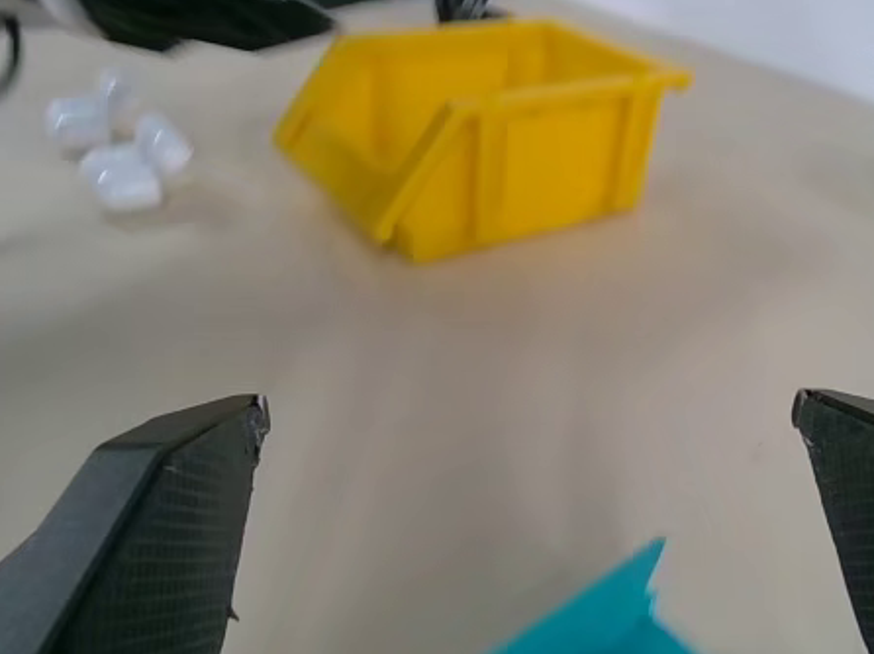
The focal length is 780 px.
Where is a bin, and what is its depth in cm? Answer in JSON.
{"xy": [479, 134], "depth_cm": 34.7}
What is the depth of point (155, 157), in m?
0.406
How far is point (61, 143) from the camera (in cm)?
46.0
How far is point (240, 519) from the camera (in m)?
0.093
